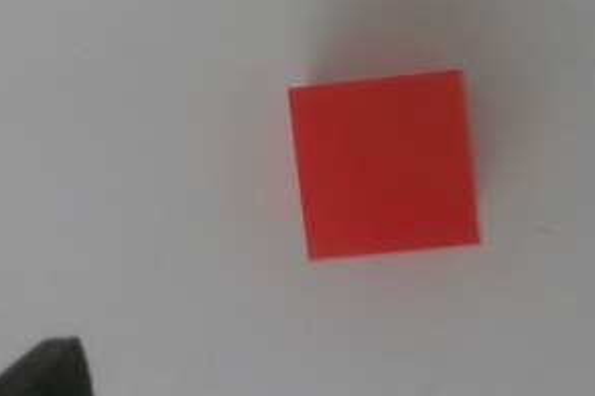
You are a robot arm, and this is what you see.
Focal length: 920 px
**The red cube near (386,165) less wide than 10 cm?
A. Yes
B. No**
A. Yes

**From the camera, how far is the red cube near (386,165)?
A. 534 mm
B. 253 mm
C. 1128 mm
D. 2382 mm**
B. 253 mm

